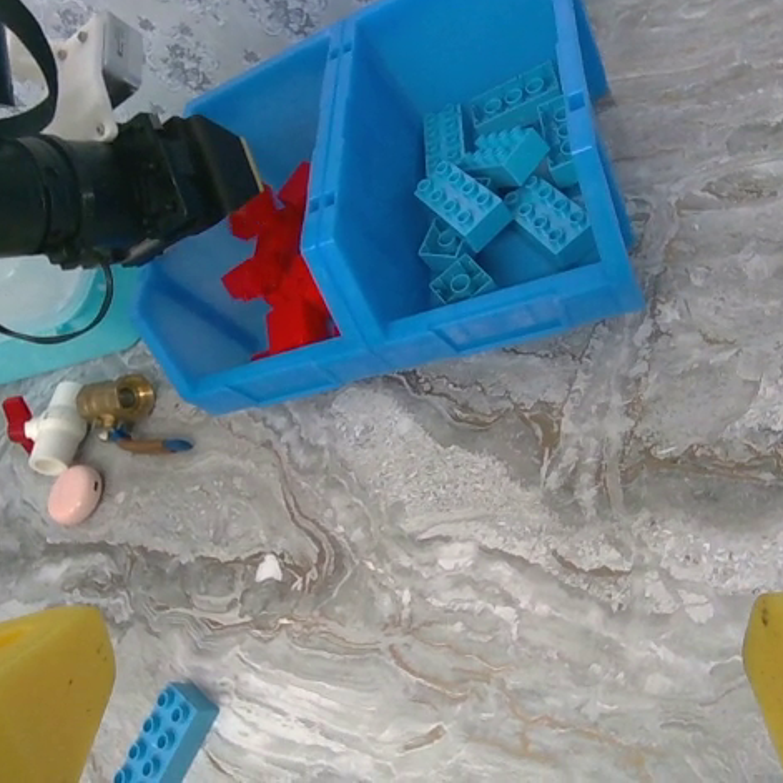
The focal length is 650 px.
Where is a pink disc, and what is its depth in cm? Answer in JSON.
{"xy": [73, 499], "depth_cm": 51.8}
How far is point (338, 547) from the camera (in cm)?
39.9
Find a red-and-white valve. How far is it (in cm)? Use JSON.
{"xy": [45, 431], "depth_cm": 54.6}
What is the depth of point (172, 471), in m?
0.503
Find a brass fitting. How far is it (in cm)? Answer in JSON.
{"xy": [122, 401], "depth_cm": 53.2}
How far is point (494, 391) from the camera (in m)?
0.393
